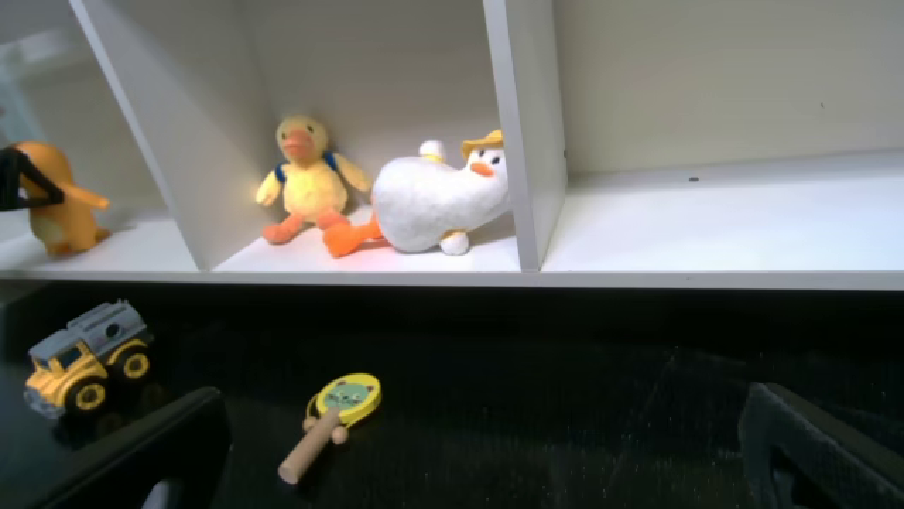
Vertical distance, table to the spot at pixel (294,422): 0 cm
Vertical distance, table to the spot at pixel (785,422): 18 cm
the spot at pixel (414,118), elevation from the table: 17 cm
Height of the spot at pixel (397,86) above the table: 20 cm
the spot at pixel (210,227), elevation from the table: 12 cm
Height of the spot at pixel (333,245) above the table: 10 cm
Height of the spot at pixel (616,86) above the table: 17 cm
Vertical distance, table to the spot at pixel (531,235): 11 cm
